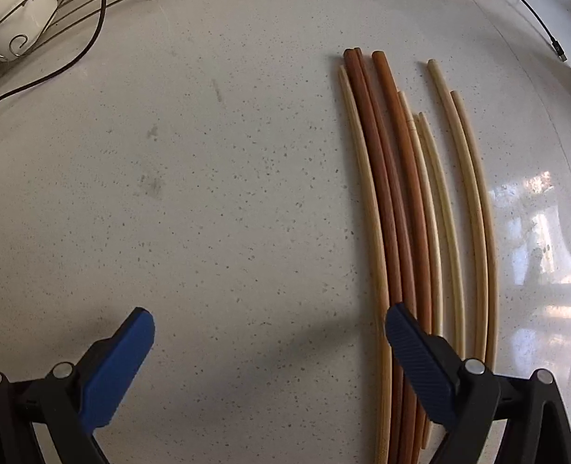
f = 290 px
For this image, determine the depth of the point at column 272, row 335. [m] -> 0.123 metres
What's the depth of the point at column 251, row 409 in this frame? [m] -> 0.118 metres
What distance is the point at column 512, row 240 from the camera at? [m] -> 0.129 metres
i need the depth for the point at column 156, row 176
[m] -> 0.135 metres
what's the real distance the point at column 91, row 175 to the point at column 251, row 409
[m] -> 0.154 metres
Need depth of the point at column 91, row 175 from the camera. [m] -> 0.136 metres
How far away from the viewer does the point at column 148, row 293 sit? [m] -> 0.126 metres
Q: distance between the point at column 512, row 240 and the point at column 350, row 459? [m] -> 0.150 metres
